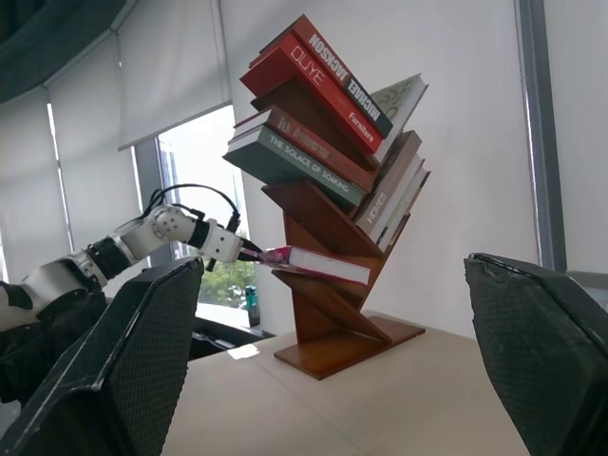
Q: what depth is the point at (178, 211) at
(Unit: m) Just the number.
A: 0.558
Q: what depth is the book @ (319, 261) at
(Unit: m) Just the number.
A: 0.563
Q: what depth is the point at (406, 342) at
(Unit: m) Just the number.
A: 0.725
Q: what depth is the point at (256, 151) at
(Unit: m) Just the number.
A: 0.541
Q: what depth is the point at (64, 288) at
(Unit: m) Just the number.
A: 0.463
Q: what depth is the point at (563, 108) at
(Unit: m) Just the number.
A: 0.725
